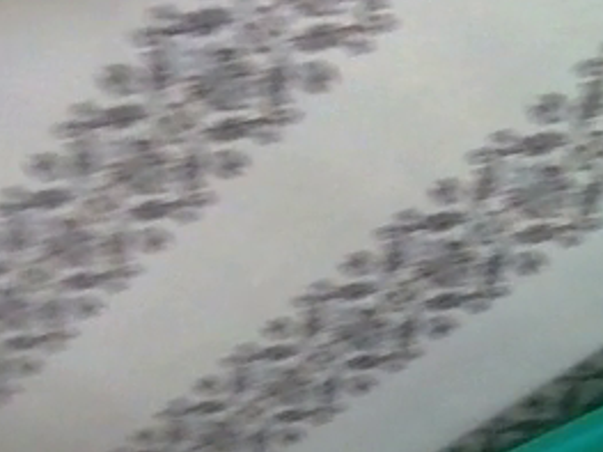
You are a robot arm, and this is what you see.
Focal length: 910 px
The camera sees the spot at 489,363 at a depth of 18 in.
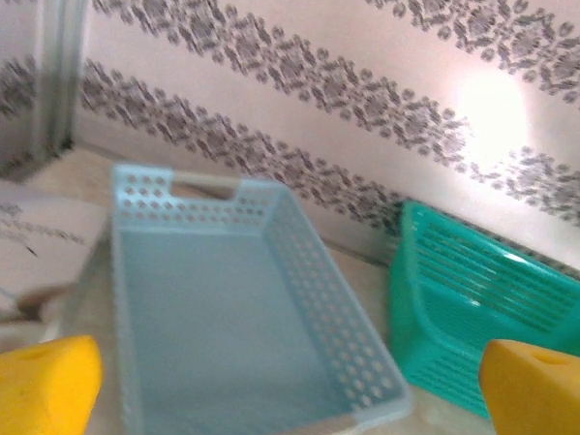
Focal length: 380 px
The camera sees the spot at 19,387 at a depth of 3 in.
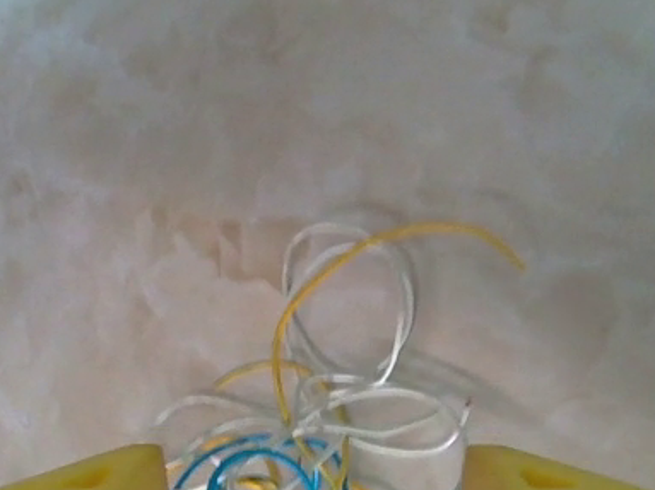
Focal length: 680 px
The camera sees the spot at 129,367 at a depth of 10 in.
